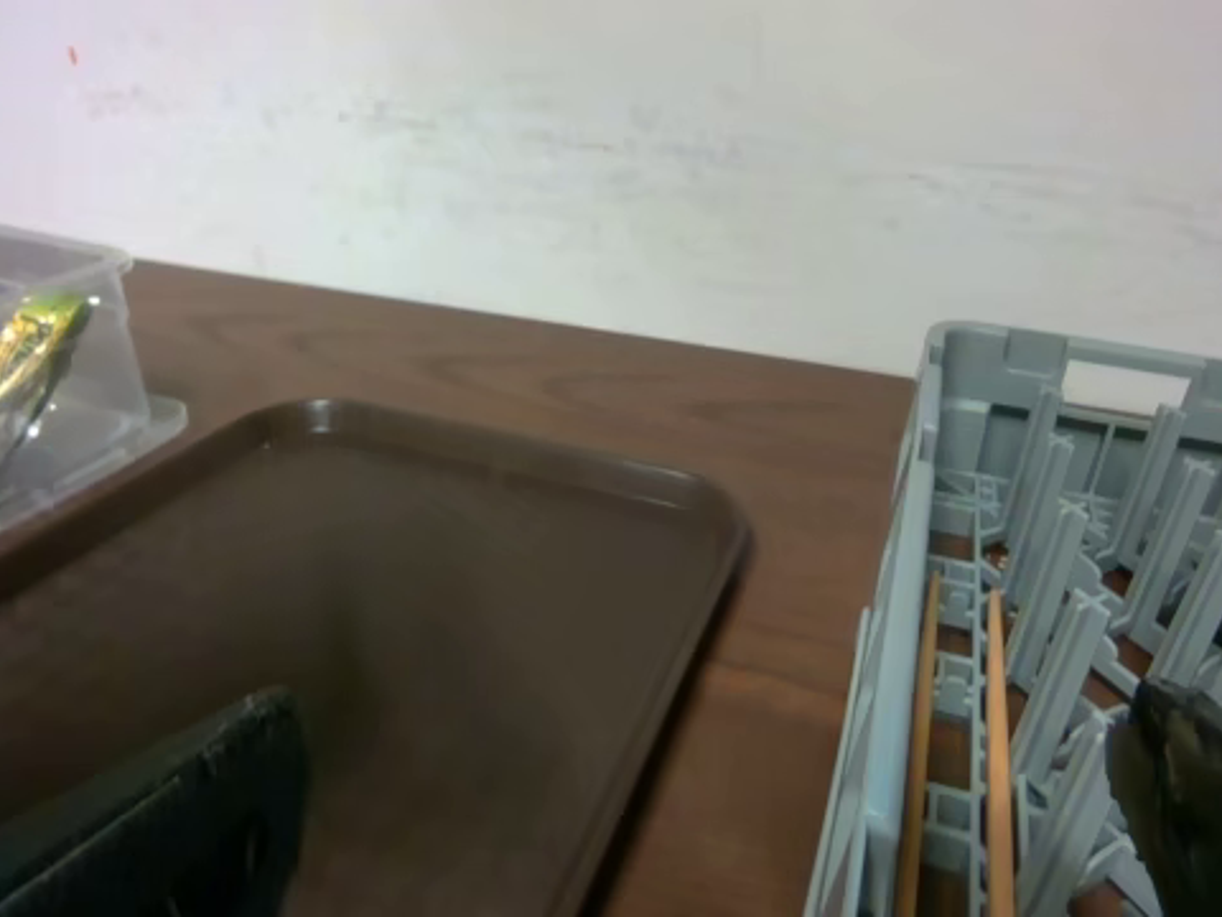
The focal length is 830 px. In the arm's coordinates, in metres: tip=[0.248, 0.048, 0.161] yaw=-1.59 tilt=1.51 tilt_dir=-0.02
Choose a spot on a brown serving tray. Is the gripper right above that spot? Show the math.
Brown serving tray: pixel (454, 574)
Going straight down, the gripper lands: below the image
Gap right in the image ≈ -0.109 m
Gap up in the image ≈ 0.241 m
Image right, in the arm's axes = (cos(yaw), sin(yaw)) = (cos(-1.59), sin(-1.59)) = (-0.019, -1.000)
Image up, in the arm's axes = (-sin(yaw), cos(yaw)) = (1.000, -0.019)
Move = gap right × image right + gap up × image up = -0.109 × (-0.019, -1.000) + 0.241 × (1.000, -0.019) = (0.243, 0.104) m
Target = tip + move = (0.248, 0.048) + (0.243, 0.104) = (0.491, 0.152) m
Distance to move = √(0.243² + 0.104²) = 0.264 m
Lined up (within 0.02 m)? 0.264 ≥ 0.02, so no
